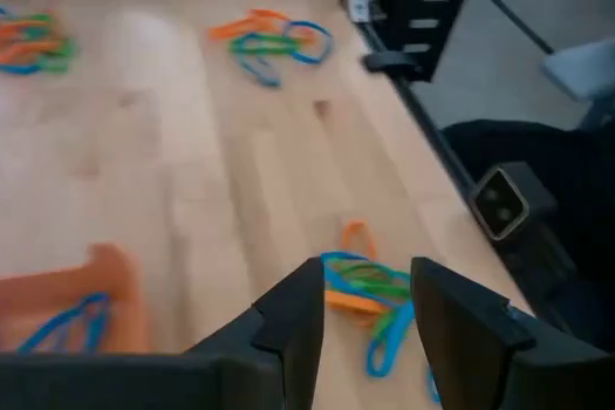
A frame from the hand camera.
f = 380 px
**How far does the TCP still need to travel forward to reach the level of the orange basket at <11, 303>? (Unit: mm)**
84

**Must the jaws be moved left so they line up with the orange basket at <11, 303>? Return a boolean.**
true

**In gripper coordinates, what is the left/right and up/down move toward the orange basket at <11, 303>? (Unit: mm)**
left: 191, then down: 64

